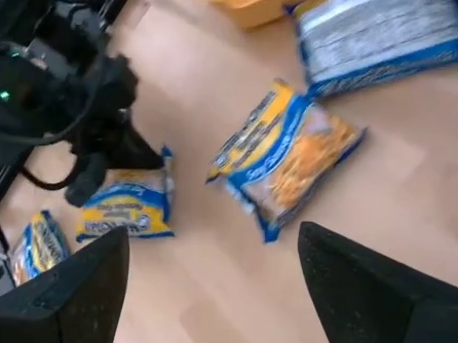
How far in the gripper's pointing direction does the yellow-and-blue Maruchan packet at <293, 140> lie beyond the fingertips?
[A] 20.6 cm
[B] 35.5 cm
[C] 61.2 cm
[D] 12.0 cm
[A]
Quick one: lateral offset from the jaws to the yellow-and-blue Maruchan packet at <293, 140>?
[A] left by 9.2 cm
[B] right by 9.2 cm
[B]
